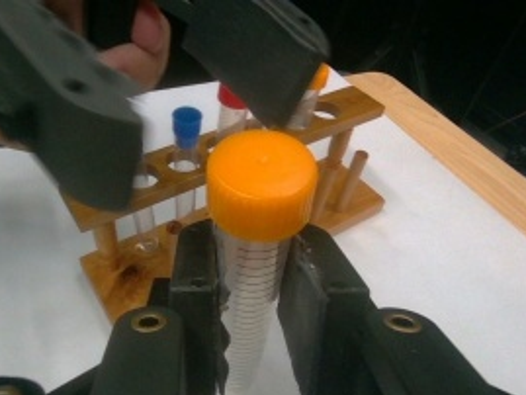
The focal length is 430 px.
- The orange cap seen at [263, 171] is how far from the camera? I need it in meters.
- approximately 0.064 meters
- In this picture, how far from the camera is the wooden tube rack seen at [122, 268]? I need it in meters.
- approximately 0.291 meters
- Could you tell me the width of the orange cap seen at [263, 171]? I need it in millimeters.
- approximately 16 millimeters
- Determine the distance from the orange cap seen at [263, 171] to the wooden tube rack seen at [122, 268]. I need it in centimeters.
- approximately 23.9 centimeters
